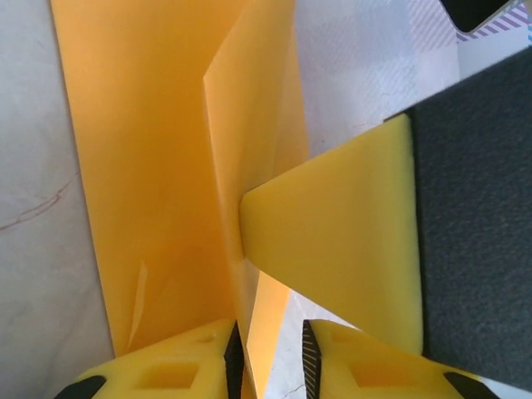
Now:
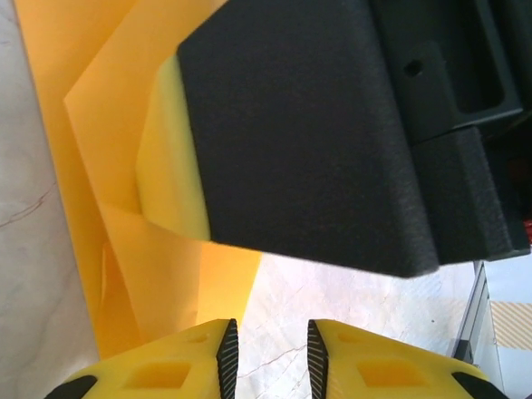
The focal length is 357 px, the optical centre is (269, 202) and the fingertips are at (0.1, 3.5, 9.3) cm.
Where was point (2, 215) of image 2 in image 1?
[8, 212]
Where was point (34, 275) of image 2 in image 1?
[45, 292]
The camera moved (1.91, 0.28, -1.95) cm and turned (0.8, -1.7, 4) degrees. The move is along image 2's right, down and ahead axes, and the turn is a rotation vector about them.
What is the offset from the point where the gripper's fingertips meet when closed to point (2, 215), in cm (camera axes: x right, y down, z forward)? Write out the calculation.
Same point in image 1: (8, 212)
Lens distortion: small
Corrected for the turn = (8, 212) rotated by (-0.8, 1.7, -4) degrees = (25, 234)
Disparity in x = 25 - 2 = 23 px
Pixels from centre = 25 - 269 = -244 px
Depth = (focal length * move right - pixels from centre * move ahead) / disparity = (357 * 1.91 - (-244) * (-1.95)) / 23 = (681.87 - 475.8) / 23 = 206.07 / 23 = 9.0 cm
Right of the camera = (x - centre x) * depth / focal length = (2 - 269) * 9.0 / 357 = -6.7 cm
Down from the camera = (y - centre y) * depth / focal length = (215 - 202) * 9.0 / 357 = 0.3 cm
Offset = (right, down, depth) - fingertips = (-6.7, 0.3, 9.0) - (0.1, 3.5, 9.3) = (-6.8, -3.2, -0.3) cm
Is that point where the fingertips would close? no
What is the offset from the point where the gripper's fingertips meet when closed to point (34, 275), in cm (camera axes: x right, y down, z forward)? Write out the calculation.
Same point in image 1: (45, 292)
Lens distortion: small
Corrected for the turn = (45, 292) rotated by (-0.8, 1.7, -4) degrees = (66, 311)
Disparity in y = 311 - 275 = 36 px
Pixels from centre = 311 - 202 = 109 px
Depth = (focal length * move down - pixels from centre * move ahead) / disparity = (357 * 0.28 - 109 * (-1.95)) / 36 = (99.96 - (-212.55)) / 36 = 312.51 / 36 = 8.7 cm
Right of the camera = (x - centre x) * depth / focal length = (34 - 269) * 8.7 / 357 = -5.7 cm
Down from the camera = (y - centre y) * depth / focal length = (275 - 202) * 8.7 / 357 = 1.8 cm
Offset = (right, down, depth) - fingertips = (-5.7, 1.8, 8.7) - (0.1, 3.5, 9.3) = (-5.8, -1.7, -0.6) cm
Is that point where the fingertips would close? no
